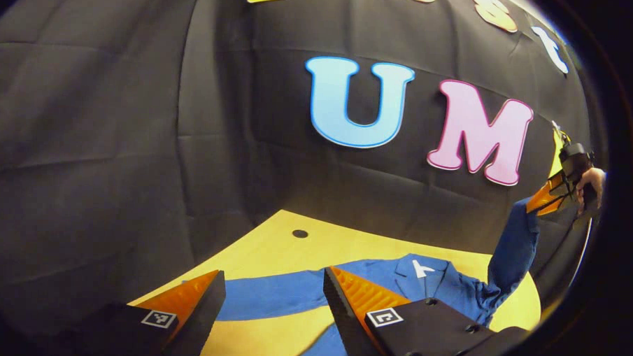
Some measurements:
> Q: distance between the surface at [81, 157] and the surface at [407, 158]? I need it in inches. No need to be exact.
39 inches
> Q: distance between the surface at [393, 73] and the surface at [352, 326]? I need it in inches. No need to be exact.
27 inches
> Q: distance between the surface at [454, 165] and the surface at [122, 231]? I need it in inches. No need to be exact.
44 inches
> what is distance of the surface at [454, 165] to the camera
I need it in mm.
626 millimeters
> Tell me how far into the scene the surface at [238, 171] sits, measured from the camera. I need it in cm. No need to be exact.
86 centimeters
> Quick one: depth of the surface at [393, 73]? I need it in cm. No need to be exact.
58 centimeters
